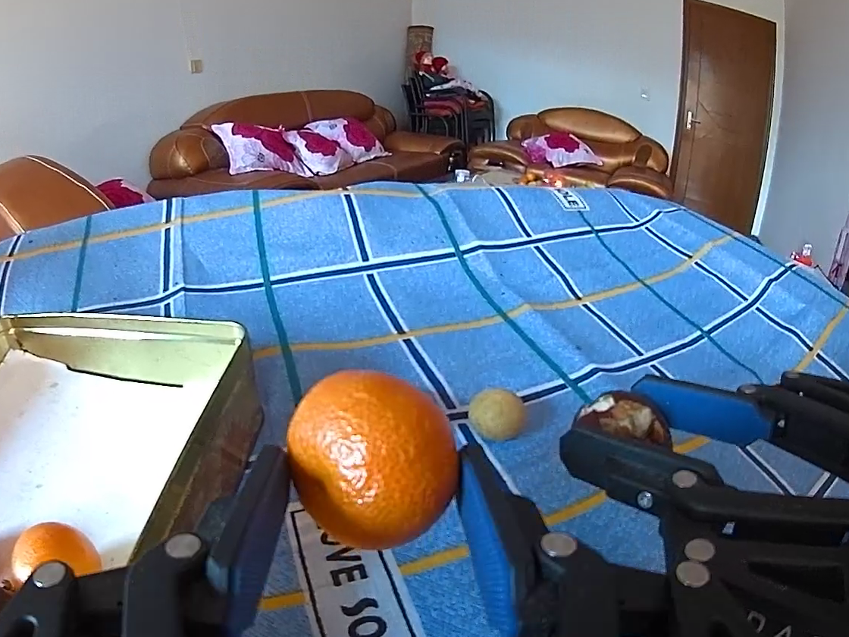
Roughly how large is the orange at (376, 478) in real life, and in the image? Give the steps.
Real size ≈ 4.4 cm
Endpoints: (358, 370), (388, 547)
Apparent size = √((388 − 358)² + (547 − 370)²) = 180 px
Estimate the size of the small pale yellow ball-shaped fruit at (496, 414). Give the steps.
Real size ≈ 2.8 cm
Endpoints: (468, 414), (525, 414)
Apparent size = 525 − 468 = 57 px
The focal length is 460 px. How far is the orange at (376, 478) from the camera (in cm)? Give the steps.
Distance from the camera = focal length × real size / apparent size = 460 × 4.4 / 180 = 11.2 cm
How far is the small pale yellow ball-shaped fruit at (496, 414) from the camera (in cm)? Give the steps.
Distance from the camera = focal length × real size / apparent size = 460 × 2.8 / 57 = 22.6 cm
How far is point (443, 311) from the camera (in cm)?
32.6
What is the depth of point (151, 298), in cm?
31.3
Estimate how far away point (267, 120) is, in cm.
256.9
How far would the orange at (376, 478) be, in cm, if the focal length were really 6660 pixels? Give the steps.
Distance from the camera = focal length × real size / apparent size = 6660 × 4.4 / 180 = 162.8 cm
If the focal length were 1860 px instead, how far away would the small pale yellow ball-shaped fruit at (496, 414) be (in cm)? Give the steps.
Distance from the camera = focal length × real size / apparent size = 1860 × 2.8 / 57 = 91.4 cm
